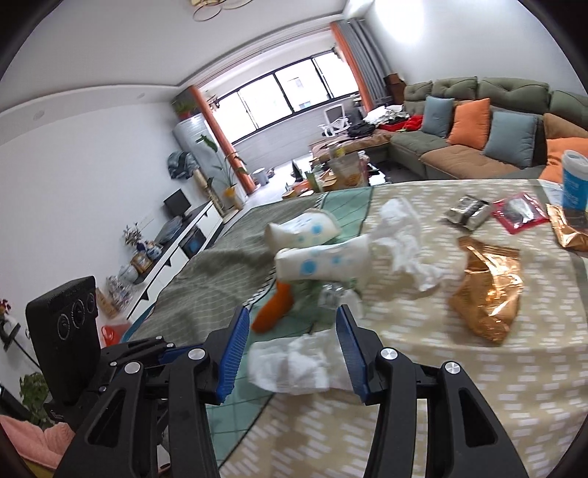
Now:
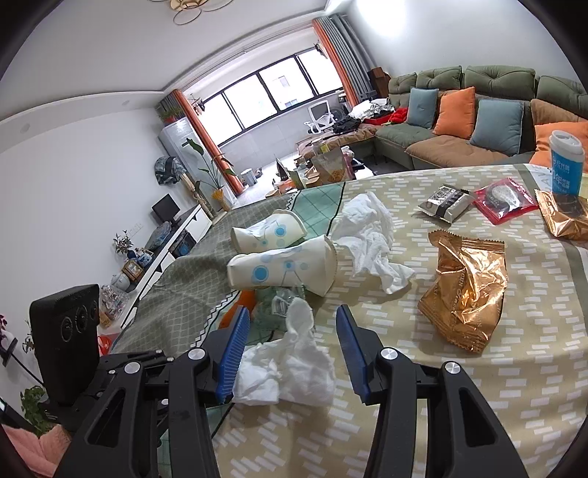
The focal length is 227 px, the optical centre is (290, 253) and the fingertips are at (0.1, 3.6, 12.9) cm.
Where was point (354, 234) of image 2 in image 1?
[390, 235]
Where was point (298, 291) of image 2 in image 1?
[346, 285]
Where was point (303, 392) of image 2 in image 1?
[347, 380]
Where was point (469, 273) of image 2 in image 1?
[491, 274]
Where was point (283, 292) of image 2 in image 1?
[330, 286]
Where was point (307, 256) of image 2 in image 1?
[353, 253]
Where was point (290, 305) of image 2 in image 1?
[341, 297]
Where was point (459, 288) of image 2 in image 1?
[485, 286]
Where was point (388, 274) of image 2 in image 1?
[422, 273]
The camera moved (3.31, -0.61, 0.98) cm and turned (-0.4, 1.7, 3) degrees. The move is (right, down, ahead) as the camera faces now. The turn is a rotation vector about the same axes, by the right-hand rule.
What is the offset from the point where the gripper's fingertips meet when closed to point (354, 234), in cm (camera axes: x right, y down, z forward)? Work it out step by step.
Same point in image 1: (390, 235)
Lens distortion: too large to triangulate
Depth by eye ~ 19.3 cm
Right of the camera ~ 5.6 cm
Down from the camera ~ -1.7 cm
Offset = (right, down, depth) - fingertips = (5.6, -1.7, 19.3) - (0.1, 3.6, 12.9) = (5.5, -5.3, 6.4) cm
Between the fingers? no
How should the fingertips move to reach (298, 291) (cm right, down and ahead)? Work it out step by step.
Same point in image 1: (346, 285)
Lens distortion: small
Without the rotation = (346, 285) rotated by (0.4, -1.7, -3) degrees = (340, 280)
Parallax in x = 340 - 298 = 42 px
Pixels from centre = 340 - 290 = 50 px
Depth = (focal length * move right - pixels from centre * move ahead) / parallax = (227 * 3.31 - 50 * 0.98) / 42 = (751.37 - 49) / 42 = 702.37 / 42 = 16.7 cm
Right of the camera = (x - centre x) * depth / focal length = (298 - 290) * 16.7 / 227 = 0.6 cm
Down from the camera = (y - centre y) * depth / focal length = (291 - 253) * 16.7 / 227 = 2.8 cm
Offset = (right, down, depth) - fingertips = (0.6, 2.8, 16.7) - (0.1, 3.6, 12.9) = (0.5, -0.8, 3.8) cm
Between the fingers? no
